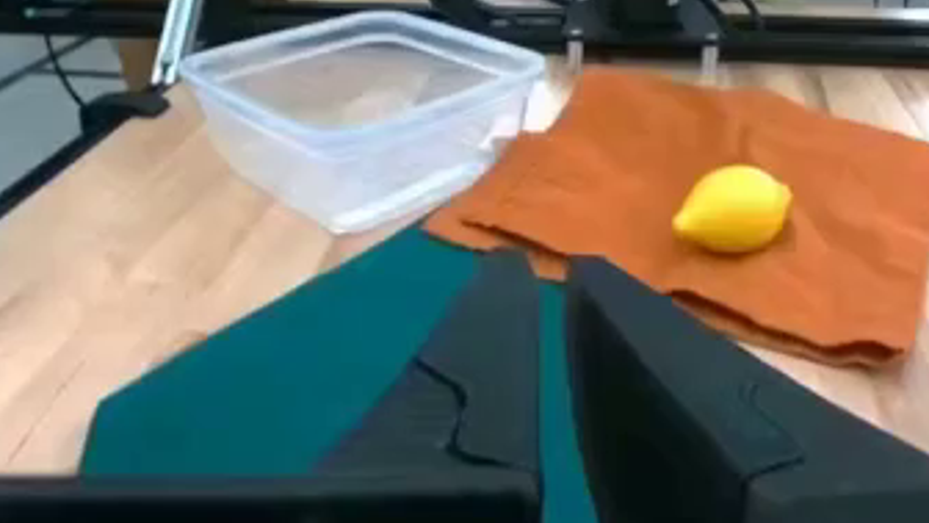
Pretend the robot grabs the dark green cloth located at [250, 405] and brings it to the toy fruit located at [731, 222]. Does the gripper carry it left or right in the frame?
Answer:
Right
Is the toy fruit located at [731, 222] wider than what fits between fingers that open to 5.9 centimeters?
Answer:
Nope
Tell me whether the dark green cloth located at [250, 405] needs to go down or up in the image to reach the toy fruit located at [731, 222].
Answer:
Up
